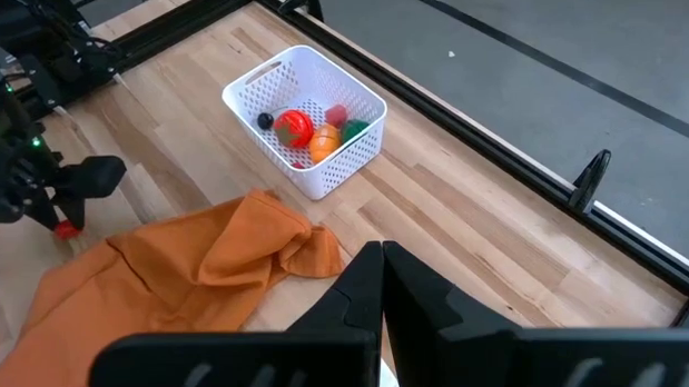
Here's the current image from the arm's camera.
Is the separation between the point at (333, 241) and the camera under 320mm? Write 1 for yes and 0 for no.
0

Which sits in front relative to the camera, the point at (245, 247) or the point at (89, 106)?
the point at (245, 247)

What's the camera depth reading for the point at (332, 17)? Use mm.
~2119mm

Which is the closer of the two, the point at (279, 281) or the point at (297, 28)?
the point at (279, 281)

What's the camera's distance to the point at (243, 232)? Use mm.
~405mm

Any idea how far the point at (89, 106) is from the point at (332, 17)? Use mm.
~1772mm

